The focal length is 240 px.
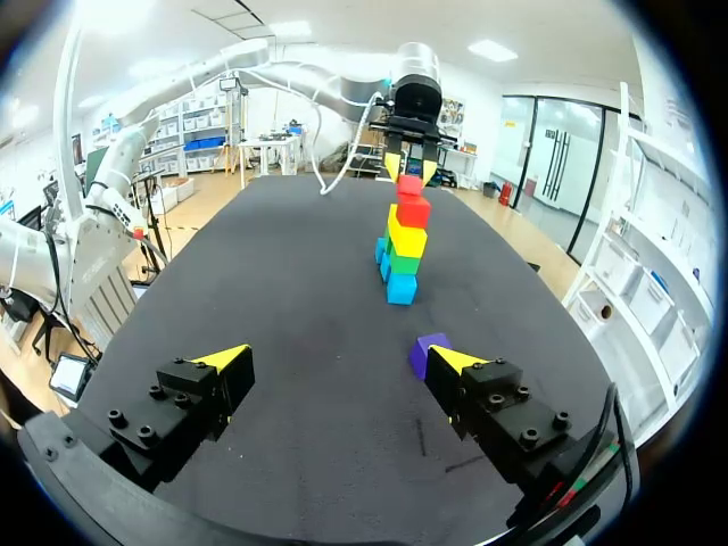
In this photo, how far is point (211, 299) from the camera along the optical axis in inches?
10.31

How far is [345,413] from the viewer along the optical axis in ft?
0.561

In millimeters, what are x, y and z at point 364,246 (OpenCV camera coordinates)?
(28, -31, 402)

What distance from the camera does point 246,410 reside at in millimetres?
160

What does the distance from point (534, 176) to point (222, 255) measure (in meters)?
4.820

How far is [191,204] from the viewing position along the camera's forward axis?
255.2 centimetres

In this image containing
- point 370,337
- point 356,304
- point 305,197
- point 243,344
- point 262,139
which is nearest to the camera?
point 243,344

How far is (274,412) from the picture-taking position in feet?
0.538

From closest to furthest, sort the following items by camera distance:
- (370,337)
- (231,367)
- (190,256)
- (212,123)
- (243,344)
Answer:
1. (231,367)
2. (243,344)
3. (370,337)
4. (190,256)
5. (212,123)

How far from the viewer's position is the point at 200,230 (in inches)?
15.98

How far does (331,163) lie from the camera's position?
162.96 inches

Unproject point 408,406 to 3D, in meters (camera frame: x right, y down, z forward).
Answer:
(0.053, 0.124, 0.178)

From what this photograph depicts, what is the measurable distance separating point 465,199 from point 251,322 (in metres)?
4.240

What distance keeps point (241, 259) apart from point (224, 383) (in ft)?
0.969

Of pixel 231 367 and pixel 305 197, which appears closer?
pixel 231 367

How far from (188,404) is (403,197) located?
0.885ft

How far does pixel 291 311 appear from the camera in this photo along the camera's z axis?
26.5cm

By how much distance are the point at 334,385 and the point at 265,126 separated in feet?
15.542

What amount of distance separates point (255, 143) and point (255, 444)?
7.818 feet

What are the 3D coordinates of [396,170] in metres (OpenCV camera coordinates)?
(0.064, -0.125, 0.296)

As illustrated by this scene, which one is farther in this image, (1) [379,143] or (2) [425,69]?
(1) [379,143]

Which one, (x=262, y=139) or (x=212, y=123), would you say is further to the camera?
(x=212, y=123)

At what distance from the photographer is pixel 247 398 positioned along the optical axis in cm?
16.9
